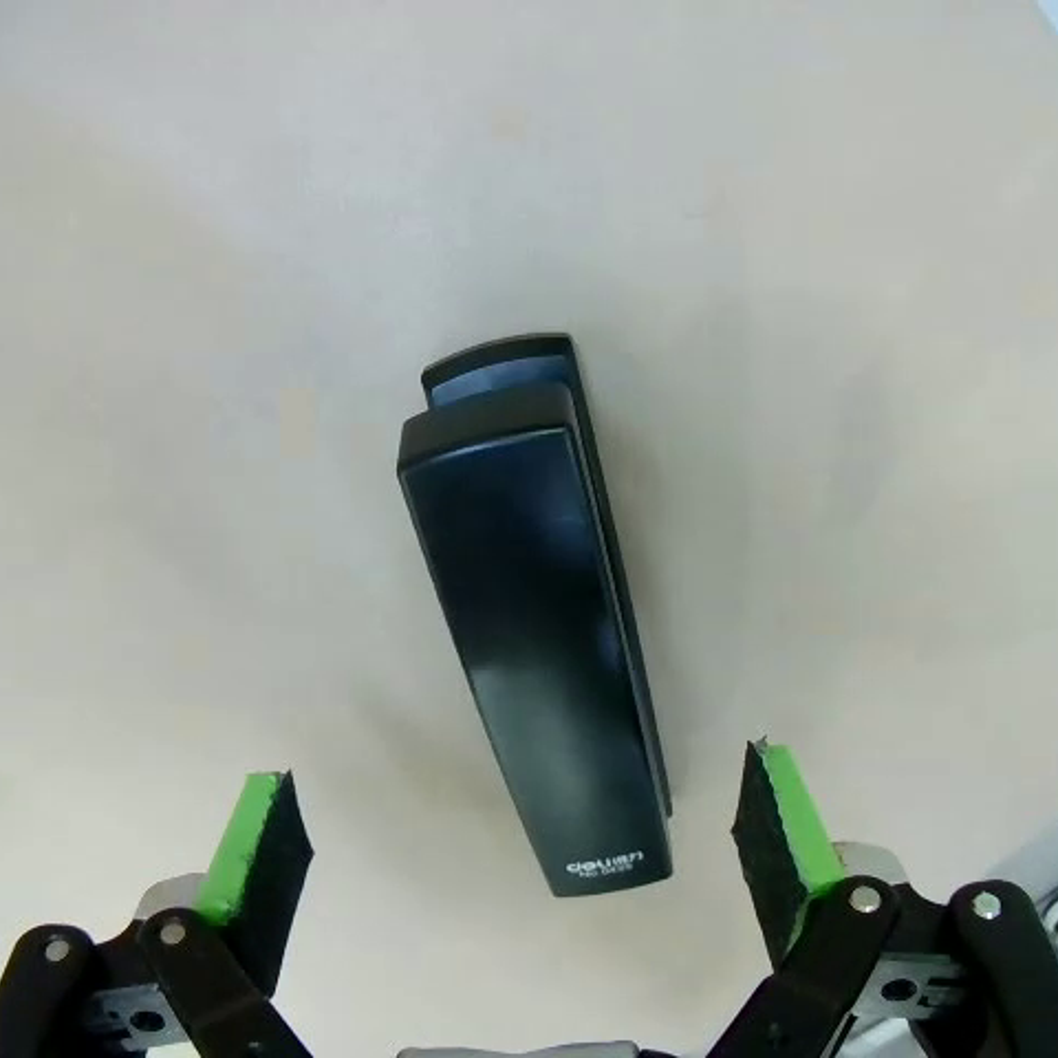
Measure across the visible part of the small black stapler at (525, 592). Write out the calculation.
Physical span ≈ 12.2 cm
Opposite edges: (472, 350), (593, 894)
Span in the image = √((593 - 472)² + (894 - 350)²) = 557 px
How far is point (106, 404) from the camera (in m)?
0.19
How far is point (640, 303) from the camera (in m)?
0.17
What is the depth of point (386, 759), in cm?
20.6
